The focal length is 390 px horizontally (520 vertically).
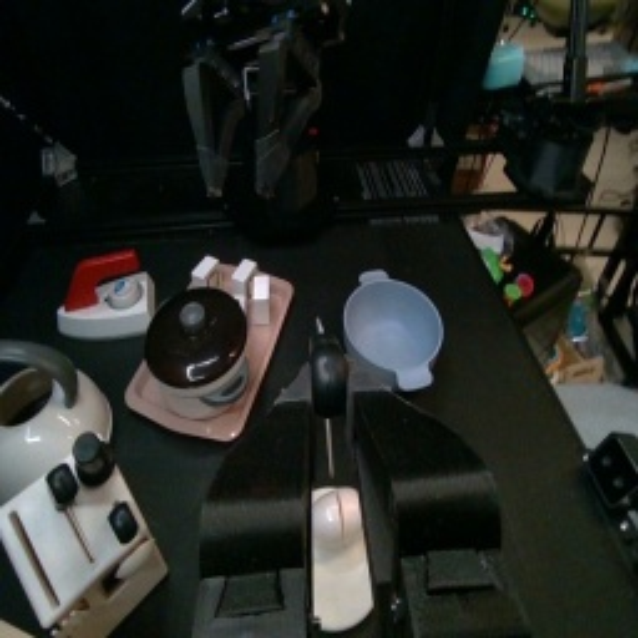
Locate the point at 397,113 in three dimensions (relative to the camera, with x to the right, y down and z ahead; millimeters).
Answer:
(178, -328, 808)

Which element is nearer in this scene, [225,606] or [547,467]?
[225,606]

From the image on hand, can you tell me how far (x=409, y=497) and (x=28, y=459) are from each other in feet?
1.346

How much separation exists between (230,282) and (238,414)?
0.589 feet

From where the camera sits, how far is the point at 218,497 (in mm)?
76

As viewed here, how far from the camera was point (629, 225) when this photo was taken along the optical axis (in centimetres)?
141.2

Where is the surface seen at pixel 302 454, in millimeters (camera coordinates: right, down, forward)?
(-2, 22, 88)

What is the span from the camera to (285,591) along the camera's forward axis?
71mm

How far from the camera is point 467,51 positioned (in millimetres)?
771

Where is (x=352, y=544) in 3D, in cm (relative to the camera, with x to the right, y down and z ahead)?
(3.8, 15.5, 35.9)

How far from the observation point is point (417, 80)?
778mm

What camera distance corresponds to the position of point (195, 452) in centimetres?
42.7

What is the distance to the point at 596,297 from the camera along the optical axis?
1511 millimetres

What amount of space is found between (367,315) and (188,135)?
0.484 metres

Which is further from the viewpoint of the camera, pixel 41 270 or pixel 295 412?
pixel 41 270

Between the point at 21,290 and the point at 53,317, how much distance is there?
0.080m

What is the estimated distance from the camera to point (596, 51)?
3.159ft

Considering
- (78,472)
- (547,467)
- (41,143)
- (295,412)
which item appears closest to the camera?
(295,412)

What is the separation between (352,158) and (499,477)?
575 mm

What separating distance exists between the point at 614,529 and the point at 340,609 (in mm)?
292

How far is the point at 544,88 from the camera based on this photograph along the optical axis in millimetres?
871

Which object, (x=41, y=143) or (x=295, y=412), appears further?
(x=41, y=143)

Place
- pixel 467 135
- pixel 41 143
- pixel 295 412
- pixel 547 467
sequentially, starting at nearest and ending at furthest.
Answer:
1. pixel 295 412
2. pixel 547 467
3. pixel 41 143
4. pixel 467 135
